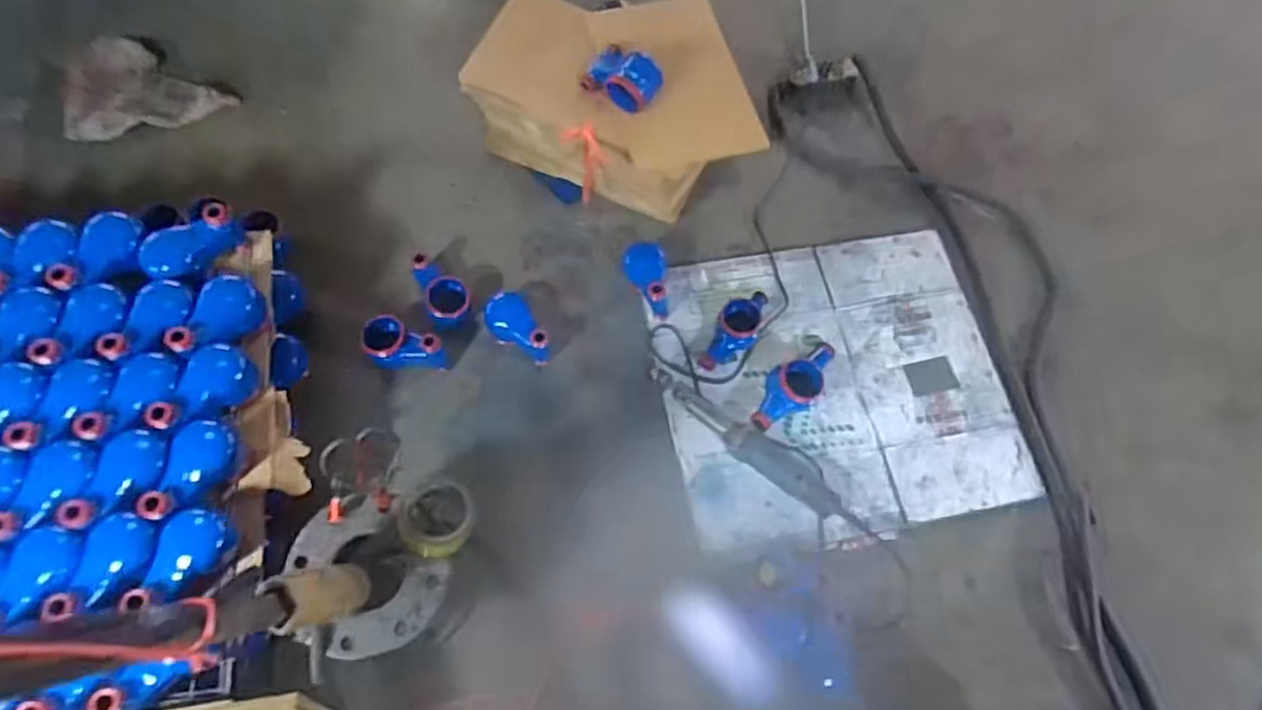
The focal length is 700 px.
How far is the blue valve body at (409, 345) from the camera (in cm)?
126.4
